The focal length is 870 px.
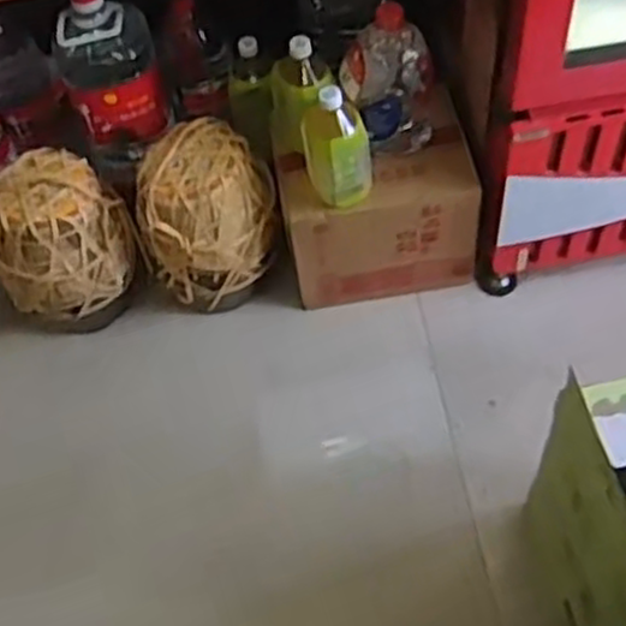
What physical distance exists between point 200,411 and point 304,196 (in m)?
0.465

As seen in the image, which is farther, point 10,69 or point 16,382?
point 16,382

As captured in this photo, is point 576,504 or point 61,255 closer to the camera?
point 576,504

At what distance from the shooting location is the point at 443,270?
1488 mm

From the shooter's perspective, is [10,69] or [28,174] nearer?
[28,174]

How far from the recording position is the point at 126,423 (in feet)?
5.201

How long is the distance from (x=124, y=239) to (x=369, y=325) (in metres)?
0.423

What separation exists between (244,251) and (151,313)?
0.284 m

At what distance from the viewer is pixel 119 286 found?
1.392 metres

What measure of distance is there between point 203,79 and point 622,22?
0.663m

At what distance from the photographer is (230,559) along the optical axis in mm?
1373

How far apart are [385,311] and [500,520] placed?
1.224 feet

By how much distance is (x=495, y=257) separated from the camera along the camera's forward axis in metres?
1.421

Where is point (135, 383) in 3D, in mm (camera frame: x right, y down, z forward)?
(-313, 120, 1568)

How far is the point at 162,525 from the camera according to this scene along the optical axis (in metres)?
1.382

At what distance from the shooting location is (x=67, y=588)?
63.50 inches

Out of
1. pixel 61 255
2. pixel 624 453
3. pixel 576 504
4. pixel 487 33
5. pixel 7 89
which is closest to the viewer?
pixel 624 453

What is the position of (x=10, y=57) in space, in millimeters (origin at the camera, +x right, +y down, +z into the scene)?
(-495, -419, 1390)

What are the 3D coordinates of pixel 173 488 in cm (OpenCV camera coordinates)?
(-21.4, 26.3, 138.8)

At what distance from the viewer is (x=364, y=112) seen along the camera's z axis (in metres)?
1.225

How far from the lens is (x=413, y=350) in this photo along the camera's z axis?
4.774 ft

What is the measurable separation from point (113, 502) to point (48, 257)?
391mm

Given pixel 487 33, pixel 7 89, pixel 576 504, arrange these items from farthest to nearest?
pixel 7 89 > pixel 487 33 > pixel 576 504
